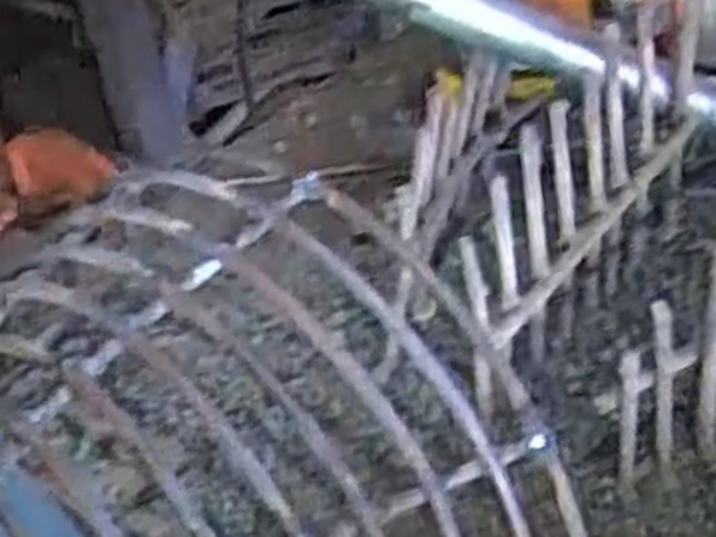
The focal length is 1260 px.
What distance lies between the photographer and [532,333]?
0.49m

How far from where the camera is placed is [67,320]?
0.39m

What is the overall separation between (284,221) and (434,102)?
109mm

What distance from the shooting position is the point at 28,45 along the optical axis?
165.1cm

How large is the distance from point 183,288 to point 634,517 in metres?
0.18

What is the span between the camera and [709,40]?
1.976 ft

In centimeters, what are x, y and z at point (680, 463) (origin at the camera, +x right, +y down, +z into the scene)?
(11.7, 7.1, 45.6)

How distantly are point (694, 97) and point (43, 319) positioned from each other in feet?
0.93

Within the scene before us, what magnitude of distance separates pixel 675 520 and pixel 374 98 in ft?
0.90

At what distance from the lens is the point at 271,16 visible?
1399mm

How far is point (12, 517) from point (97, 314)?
0.06 meters

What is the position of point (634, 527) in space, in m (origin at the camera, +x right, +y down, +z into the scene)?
(0.098, 0.092, 0.444)

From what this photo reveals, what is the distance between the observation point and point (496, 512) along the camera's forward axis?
1.459 ft

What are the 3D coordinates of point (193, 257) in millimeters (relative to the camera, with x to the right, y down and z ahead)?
(-51, -3, 393)

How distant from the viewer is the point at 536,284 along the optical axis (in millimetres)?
462

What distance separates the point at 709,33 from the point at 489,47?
0.16m

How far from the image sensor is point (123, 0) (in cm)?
160.3

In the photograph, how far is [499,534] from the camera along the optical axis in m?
0.44
